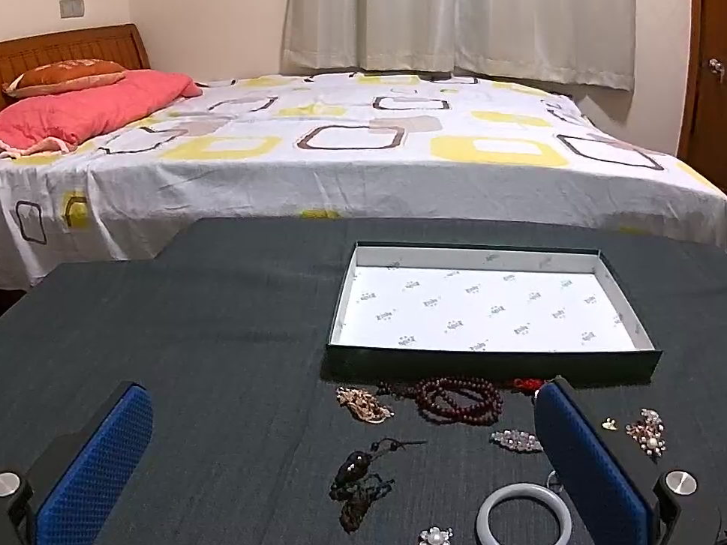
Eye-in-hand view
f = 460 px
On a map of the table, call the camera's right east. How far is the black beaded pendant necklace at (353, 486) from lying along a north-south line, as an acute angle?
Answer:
35 deg
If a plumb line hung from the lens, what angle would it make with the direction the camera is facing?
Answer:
59 deg
